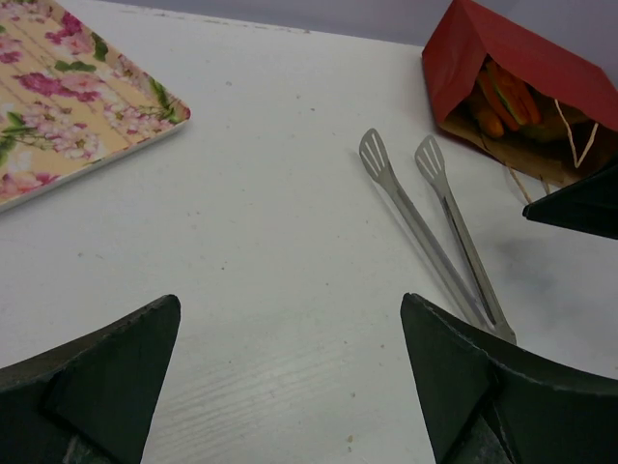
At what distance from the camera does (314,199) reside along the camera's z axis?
387 millimetres

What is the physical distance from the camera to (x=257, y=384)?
25.8 cm

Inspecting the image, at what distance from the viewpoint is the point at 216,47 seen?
0.492 meters

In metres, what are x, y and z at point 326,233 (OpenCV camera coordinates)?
(0.011, -0.002, 0.365)

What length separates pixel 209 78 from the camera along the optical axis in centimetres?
44.7

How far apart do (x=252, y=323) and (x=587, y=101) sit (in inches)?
22.39

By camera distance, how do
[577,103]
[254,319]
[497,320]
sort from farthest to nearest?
[577,103]
[497,320]
[254,319]

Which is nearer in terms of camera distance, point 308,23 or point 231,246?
point 231,246

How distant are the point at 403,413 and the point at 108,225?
267mm

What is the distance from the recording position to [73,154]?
1.024 feet

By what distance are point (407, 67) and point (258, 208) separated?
476 millimetres

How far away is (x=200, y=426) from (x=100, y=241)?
0.502 feet

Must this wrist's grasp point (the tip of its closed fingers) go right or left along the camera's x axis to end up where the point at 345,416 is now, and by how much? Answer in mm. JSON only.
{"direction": "right", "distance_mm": 30}

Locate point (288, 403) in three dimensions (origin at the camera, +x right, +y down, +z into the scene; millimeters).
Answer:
(-18, 116, 258)

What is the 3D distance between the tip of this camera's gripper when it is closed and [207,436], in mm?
141

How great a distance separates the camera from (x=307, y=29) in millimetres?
643

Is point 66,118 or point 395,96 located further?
point 395,96

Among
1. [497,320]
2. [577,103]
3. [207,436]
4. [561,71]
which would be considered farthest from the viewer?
[561,71]

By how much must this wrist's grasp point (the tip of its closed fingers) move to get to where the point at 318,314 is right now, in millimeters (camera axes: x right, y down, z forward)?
(11, 40, 160)

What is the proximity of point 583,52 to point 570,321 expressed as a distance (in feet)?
1.921

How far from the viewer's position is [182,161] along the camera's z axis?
355 mm

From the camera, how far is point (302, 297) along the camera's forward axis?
313 mm

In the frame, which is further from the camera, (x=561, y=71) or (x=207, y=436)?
(x=561, y=71)

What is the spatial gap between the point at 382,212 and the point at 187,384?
0.857ft

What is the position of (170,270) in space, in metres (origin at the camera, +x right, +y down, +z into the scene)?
(-0.110, 0.027, 0.286)

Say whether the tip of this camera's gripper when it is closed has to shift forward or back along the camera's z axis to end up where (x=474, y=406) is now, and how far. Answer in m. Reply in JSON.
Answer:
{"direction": "back", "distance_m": 0.063}

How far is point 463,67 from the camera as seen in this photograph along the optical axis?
53.1 cm
